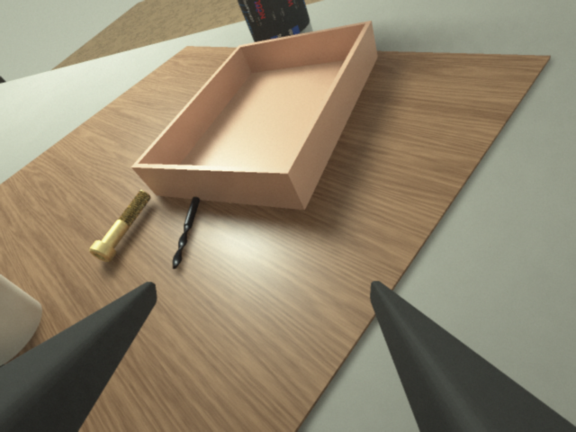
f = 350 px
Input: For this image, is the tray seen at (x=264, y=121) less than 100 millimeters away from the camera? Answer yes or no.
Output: no
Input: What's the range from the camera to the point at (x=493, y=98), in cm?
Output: 21.4 centimeters or so.
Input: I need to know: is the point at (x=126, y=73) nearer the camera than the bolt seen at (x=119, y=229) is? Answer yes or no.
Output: no
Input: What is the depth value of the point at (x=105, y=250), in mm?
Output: The camera is 230 millimeters from the point at (x=105, y=250).
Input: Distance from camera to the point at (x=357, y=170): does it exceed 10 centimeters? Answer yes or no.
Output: yes
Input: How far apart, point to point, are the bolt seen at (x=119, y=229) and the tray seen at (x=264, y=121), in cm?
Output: Close to 13.6 centimeters.
